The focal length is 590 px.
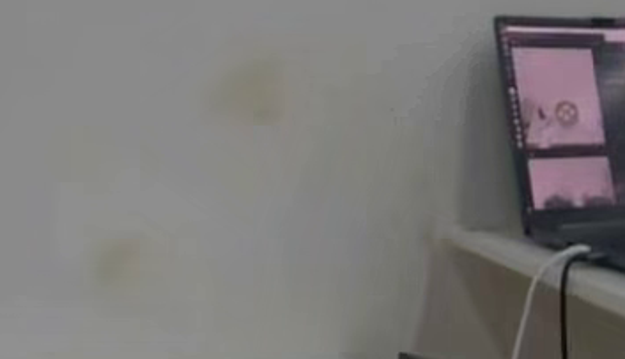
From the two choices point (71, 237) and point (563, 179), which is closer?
point (71, 237)

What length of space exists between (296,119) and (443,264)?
27.7 cm

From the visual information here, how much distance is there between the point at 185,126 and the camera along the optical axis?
647 millimetres

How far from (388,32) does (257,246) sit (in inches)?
11.75

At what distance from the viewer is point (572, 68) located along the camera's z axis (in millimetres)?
747

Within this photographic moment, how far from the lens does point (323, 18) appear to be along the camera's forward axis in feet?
2.277

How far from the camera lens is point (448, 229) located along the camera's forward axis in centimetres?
77.6

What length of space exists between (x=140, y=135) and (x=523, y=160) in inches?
16.99

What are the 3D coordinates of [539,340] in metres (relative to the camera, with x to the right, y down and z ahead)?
(0.285, 0.204, 0.747)

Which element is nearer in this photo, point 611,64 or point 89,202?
point 89,202

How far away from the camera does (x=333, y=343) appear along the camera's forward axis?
0.733 metres

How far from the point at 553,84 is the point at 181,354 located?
54.6 cm

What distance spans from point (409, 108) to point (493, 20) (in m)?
0.138

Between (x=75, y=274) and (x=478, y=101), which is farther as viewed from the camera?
(x=478, y=101)

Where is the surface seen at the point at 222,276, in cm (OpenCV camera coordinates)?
(-10.7, 11.5, 67.5)

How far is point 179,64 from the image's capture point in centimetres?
64.0

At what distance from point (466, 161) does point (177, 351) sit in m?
0.434

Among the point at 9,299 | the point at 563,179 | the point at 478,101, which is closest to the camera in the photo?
the point at 9,299

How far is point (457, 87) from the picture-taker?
762mm

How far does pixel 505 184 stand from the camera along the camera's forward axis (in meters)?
0.799

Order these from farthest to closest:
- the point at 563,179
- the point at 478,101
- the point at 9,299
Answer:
the point at 478,101
the point at 563,179
the point at 9,299

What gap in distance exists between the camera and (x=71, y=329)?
618mm

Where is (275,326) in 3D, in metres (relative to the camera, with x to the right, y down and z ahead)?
(-0.046, 0.181, 0.704)
